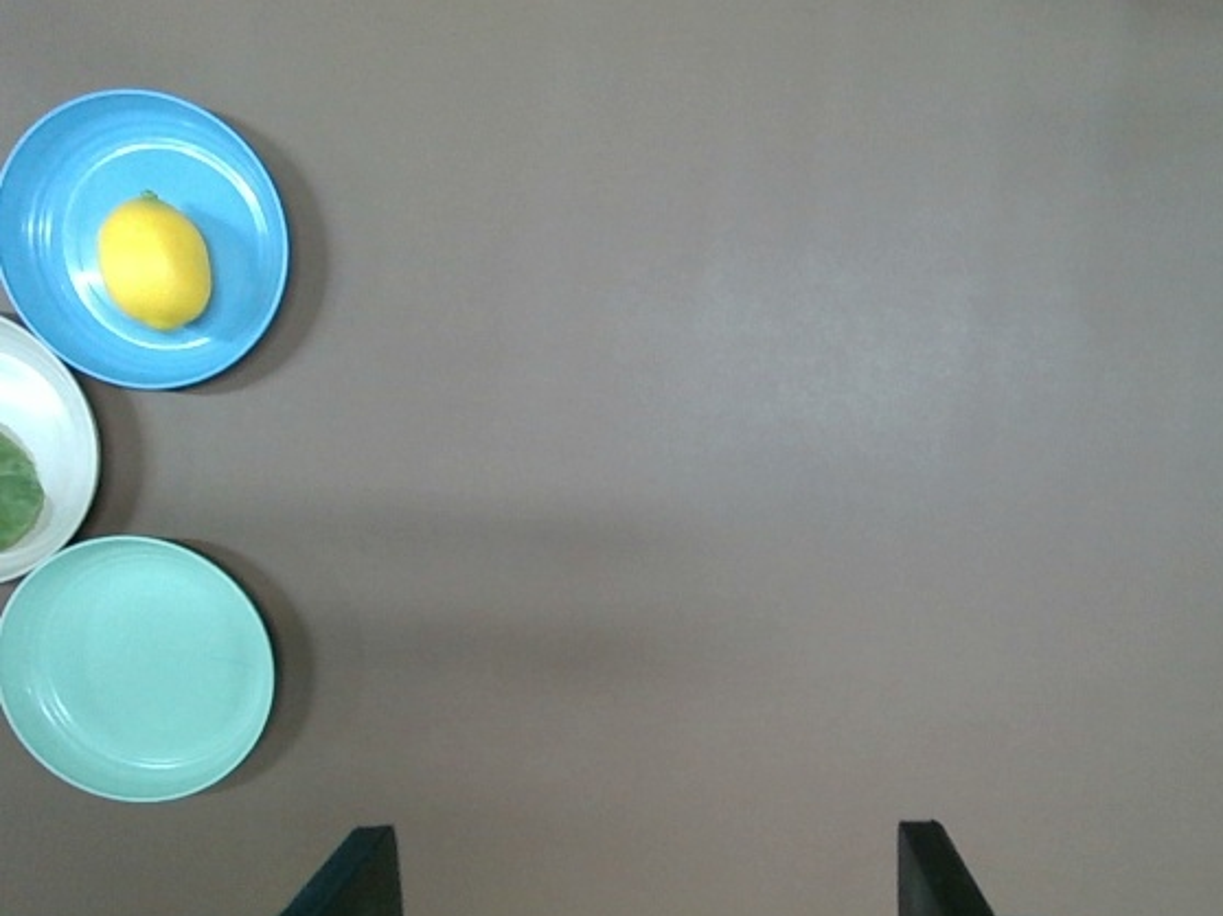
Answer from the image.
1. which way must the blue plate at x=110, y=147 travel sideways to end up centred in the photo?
Right
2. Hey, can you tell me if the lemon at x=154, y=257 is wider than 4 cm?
Yes
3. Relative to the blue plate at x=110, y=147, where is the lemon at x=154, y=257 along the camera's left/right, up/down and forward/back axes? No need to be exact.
Right: 6 cm, down: 9 cm, back: 5 cm
